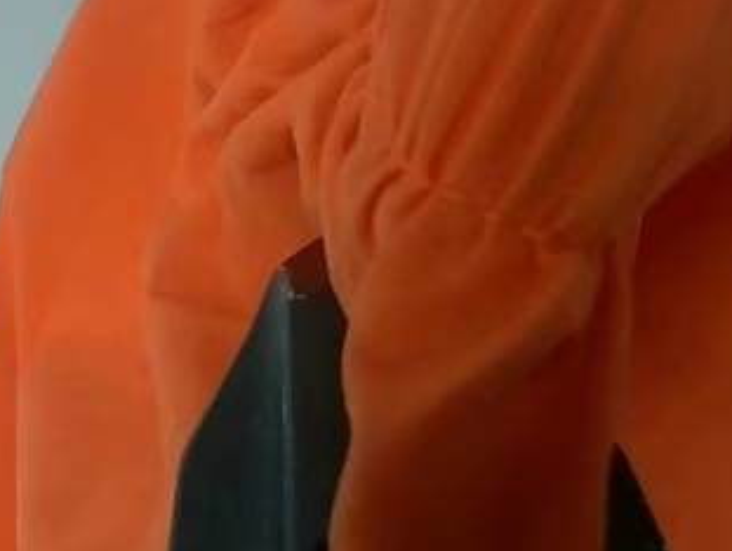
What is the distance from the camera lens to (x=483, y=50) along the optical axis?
0.201ft

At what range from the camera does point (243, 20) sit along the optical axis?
0.399ft

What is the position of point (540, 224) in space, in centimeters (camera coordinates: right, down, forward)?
(1.1, -0.3, 6.1)

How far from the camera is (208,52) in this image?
0.403 feet

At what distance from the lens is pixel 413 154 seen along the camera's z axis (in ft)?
0.204

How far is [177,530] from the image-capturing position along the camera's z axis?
65 mm

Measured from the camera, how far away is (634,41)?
0.063 m

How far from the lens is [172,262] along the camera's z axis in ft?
0.353

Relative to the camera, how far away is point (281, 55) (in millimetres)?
105

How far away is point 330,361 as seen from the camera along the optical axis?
0.068 metres
